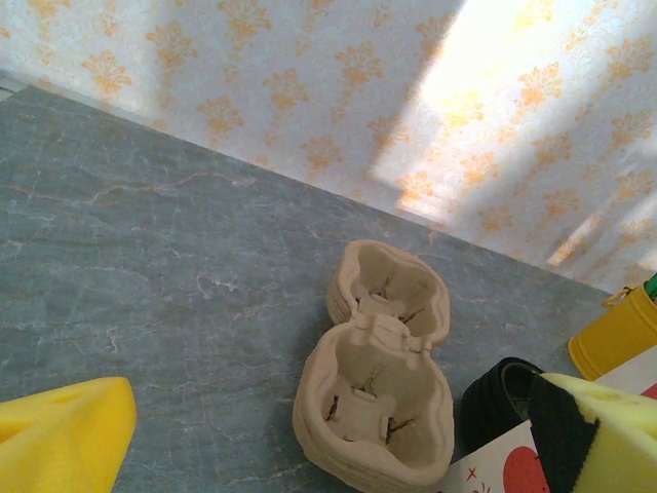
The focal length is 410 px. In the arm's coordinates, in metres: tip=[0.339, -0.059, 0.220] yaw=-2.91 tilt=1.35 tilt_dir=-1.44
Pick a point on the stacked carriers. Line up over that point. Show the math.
Stacked carriers: at (375, 402)
Where the gripper would land: below the picture
Error right in the picture ≈ 0.113 m
Error up in the picture ≈ 0.113 m
Picture right, in the arm's axes = (cos(yaw), sin(yaw)) = (cos(-2.91), sin(-2.91)) = (-0.973, -0.230)
Picture up, in the arm's axes = (-sin(yaw), cos(yaw)) = (0.230, -0.973)
Move = error right · picture right + error up · picture up = 0.113 · (-0.973, -0.230) + 0.113 · (0.230, -0.973) = (-0.084, -0.136) m
New position = tip + move = (0.339, -0.059) + (-0.084, -0.136) = (0.255, -0.195) m
Length of the move = √((-0.084)² + (-0.136)²) = 0.160 m
Lined up already (within 0.02 m)? 0.160 ≥ 0.02, so no
